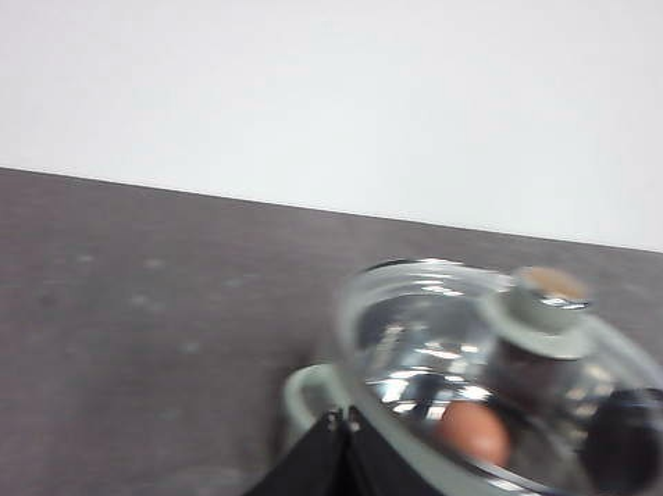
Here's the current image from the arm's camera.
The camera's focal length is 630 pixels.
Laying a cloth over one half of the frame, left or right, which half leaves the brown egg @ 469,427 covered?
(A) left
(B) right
(B) right
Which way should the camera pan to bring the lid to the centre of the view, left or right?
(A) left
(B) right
(B) right
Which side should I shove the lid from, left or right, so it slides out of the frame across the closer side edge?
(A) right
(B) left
(B) left
